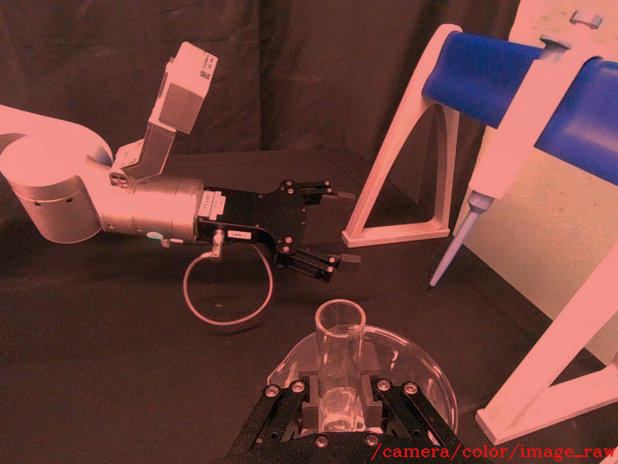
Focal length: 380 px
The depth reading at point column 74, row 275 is 42.0 cm.
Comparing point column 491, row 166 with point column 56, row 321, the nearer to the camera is point column 491, row 166.
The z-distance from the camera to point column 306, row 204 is 39.2 cm.
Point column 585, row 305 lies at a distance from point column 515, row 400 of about 9.4 cm.
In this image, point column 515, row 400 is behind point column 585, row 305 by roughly 4.2 cm.
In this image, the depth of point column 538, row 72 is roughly 26.7 cm.
